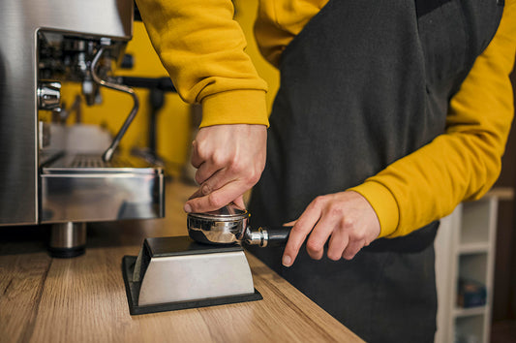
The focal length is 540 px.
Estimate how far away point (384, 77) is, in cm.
80.8
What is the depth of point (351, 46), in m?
0.807
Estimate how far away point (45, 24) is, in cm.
69.8
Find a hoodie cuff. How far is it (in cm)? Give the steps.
Pixel: (235, 108)
Endpoints: (202, 110), (266, 106)
Size in the image = sqrt((266 - 202)^2 + (110 - 106)^2) = 64 px
True size ≈ 7.1 cm
Depth = focal length * true size / size in the image = 540 * 7.1 / 64 = 59.9 cm
